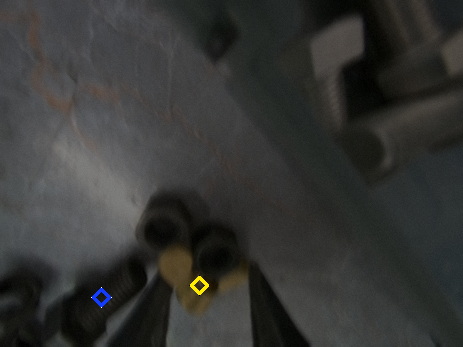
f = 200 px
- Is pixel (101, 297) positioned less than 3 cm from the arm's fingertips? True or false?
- false
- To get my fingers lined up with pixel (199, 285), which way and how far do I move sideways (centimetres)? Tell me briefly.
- 0.8 cm left, approximately.
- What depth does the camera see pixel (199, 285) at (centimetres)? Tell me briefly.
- It's roughly 8.6 cm from the lens.
